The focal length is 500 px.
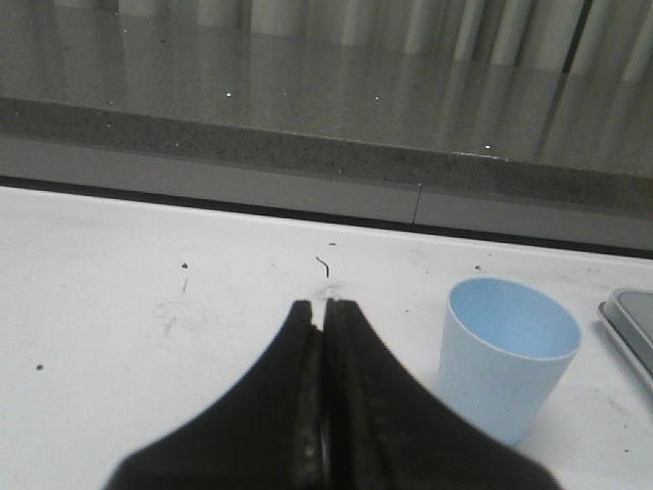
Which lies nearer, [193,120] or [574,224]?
[193,120]

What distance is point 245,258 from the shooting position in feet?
1.519

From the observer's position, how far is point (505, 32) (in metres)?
1.048

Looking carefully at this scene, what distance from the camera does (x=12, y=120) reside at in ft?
1.655

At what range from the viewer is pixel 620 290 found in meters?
0.416

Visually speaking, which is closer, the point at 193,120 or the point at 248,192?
the point at 193,120

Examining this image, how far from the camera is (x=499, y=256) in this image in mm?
522

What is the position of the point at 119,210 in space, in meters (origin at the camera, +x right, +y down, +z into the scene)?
(-0.211, -0.012, 0.512)

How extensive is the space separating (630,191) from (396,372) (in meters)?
0.527

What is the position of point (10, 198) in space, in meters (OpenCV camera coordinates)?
(-0.320, -0.024, 0.510)

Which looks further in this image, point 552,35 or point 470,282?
point 552,35

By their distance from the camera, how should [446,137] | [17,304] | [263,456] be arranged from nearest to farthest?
[263,456]
[17,304]
[446,137]

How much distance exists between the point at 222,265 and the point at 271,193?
11.8 centimetres

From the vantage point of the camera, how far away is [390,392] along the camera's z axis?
0.079m

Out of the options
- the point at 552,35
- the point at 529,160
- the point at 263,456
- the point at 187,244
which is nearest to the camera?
the point at 263,456

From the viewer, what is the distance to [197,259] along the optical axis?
0.452 metres

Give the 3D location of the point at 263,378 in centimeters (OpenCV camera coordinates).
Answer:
(-1.1, 2.6, 8.5)

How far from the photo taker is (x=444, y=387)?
0.310m

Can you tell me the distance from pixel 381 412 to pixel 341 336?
0.030 metres

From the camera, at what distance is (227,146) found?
1.675 ft

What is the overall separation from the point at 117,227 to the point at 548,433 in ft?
1.314

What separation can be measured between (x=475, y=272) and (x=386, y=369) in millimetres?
425

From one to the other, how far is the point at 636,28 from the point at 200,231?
3.356 feet
